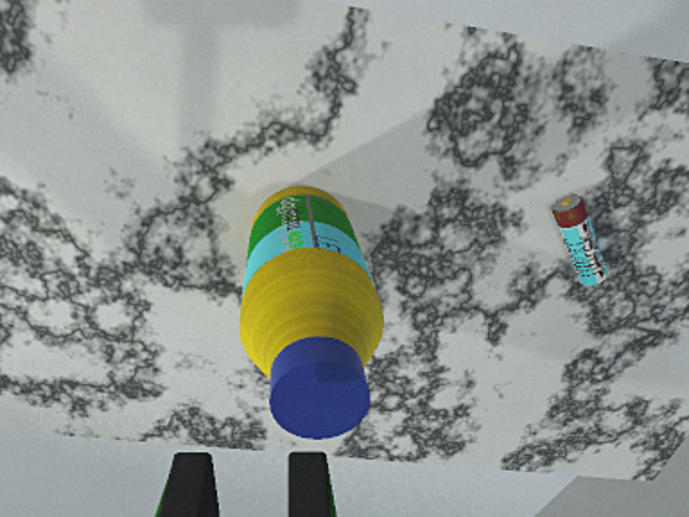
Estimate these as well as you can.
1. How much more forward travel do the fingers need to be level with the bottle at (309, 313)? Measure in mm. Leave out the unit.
53
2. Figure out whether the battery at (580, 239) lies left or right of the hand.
right
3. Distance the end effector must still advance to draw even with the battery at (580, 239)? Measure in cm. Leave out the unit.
15.2
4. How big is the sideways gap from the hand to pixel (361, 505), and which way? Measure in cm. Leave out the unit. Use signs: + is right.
6.3
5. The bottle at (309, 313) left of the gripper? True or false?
false
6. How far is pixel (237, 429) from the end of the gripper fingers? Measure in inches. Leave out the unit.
8.5
